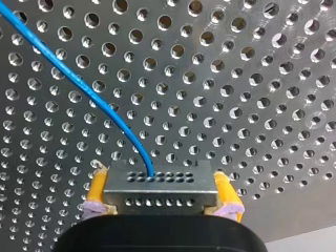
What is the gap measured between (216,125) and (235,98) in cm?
2.6

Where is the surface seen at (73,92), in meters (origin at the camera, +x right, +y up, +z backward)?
(-0.068, 0.024, -0.225)

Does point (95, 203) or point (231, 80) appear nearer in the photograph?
point (95, 203)

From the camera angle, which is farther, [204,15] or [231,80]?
[231,80]

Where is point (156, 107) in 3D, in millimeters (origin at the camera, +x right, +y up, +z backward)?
(-9, 14, -232)

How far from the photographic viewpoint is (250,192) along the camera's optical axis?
27.9 centimetres

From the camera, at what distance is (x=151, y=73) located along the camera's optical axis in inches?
8.50

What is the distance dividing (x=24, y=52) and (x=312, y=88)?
7.71 inches

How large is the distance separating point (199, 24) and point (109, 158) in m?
0.127

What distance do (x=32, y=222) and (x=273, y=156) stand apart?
233 mm

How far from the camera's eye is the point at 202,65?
0.213 metres

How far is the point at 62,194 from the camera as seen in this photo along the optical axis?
28.1cm

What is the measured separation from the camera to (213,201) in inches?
4.35

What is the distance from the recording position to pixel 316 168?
26.5cm

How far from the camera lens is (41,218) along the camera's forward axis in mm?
300

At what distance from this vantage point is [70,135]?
244 millimetres

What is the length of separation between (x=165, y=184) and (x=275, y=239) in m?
0.249

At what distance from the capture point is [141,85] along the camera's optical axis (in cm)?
22.2

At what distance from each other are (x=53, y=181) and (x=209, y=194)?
7.91 inches

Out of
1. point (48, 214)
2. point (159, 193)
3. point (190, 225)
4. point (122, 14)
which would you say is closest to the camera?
point (190, 225)

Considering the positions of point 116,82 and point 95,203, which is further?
point 116,82

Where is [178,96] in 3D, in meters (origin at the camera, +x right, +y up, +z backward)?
(0.008, 0.021, -0.227)

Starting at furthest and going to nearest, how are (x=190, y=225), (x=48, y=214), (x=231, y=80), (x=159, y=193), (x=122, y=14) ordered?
(x=48, y=214) → (x=231, y=80) → (x=122, y=14) → (x=159, y=193) → (x=190, y=225)
